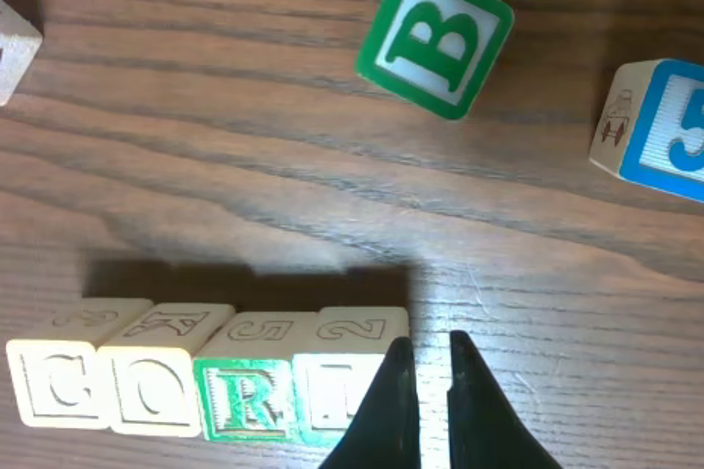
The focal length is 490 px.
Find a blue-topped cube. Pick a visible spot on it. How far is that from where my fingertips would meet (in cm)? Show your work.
Where the fingertips would meet: at (415, 374), depth ≈ 9.5 cm
Blue-topped cube: at (688, 114), depth ≈ 11.5 cm
Forward = object depth - fingertip depth = 11.5 - 9.5 = 2.0 cm
Right of the fingertips ≈ 6.4 cm
Down from the fingertips ≈ -5.4 cm
Distance = √(forward² + right² + down²) = √(2.0² + 6.4² + (-5.4)²) = 8.6 cm
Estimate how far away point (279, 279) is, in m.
0.167
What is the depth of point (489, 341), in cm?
16.4
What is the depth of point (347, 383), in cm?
13.8
